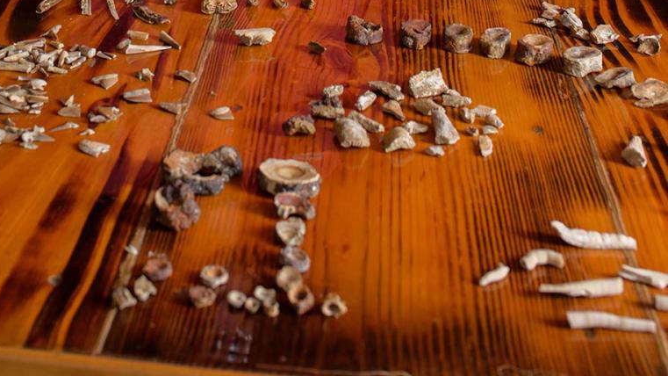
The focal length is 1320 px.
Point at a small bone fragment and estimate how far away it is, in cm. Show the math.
Position in the image: (593, 238)
Opposite edges: (552, 226), (636, 246)
Span in the image = sqrt((636 - 552)**2 + (246 - 226)**2) = 86 px
True span ~ 7.5 cm
Distance = focal length * true span / span in the image = 1320 * 7.5 / 86 = 115.1 cm
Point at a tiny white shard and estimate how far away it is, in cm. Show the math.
Position in the image: (608, 321)
Opposite edges: (567, 317), (656, 326)
Span in the image = sqrt((656 - 567)**2 + (326 - 317)**2) = 89 px
True span ~ 7.2 cm
Distance = focal length * true span / span in the image = 1320 * 7.2 / 89 = 106.8 cm
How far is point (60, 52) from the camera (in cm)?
142.4
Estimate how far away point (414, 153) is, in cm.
126.0
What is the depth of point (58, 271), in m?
1.115
